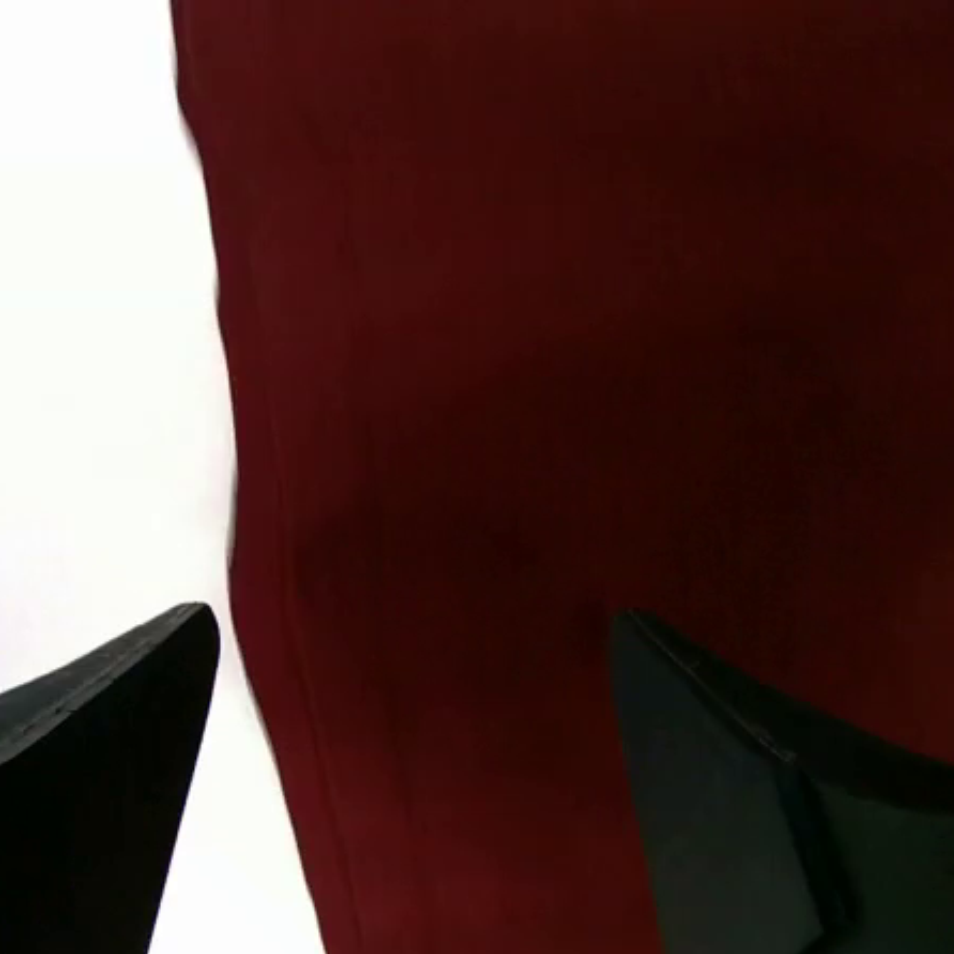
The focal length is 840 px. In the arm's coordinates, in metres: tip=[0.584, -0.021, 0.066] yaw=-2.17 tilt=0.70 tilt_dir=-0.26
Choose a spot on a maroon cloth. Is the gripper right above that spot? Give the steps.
Maroon cloth: at (715, 315)
Spot straight below the gripper: (455, 576)
Error right in the picture ≈ 0.049 m
Error up in the picture ≈ 0.054 m
Picture right, in the arm's axes = (cos(yaw), sin(yaw)) = (cos(-2.17), sin(-2.17)) = (-0.564, -0.826)
Picture up, in the arm's axes = (-sin(yaw), cos(yaw)) = (0.826, -0.564)
Move = error right · picture right + error up · picture up = 0.049 · (-0.564, -0.826) + 0.054 · (0.826, -0.564) = (0.017, -0.071) m
Target = tip + move = (0.584, -0.021) + (0.017, -0.071) = (0.601, -0.092) m
Length of the move = √(0.017² + (-0.071)²) = 0.073 m
Lined up (within 0.02 m)? 0.073 ≥ 0.02, so no
